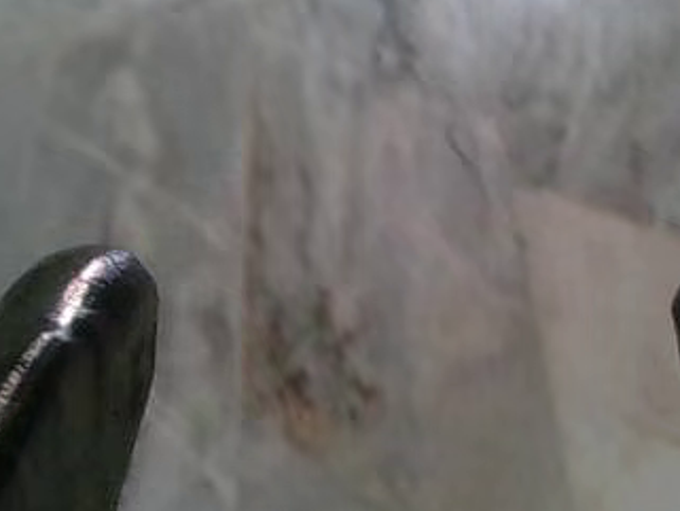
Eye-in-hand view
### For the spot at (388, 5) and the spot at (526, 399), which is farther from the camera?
The spot at (388, 5) is the farther one.

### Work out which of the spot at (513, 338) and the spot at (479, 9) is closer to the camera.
The spot at (513, 338) is closer to the camera.

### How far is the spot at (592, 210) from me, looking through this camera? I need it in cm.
The camera is 89.3 cm from the spot at (592, 210).

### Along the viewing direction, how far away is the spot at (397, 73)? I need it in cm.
I'd estimate 107.8 cm.

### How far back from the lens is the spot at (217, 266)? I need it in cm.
Maybe 96.9 cm.

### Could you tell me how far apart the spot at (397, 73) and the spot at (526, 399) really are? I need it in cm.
Close to 47.2 cm.

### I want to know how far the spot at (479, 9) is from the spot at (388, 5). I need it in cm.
It's about 12.7 cm.

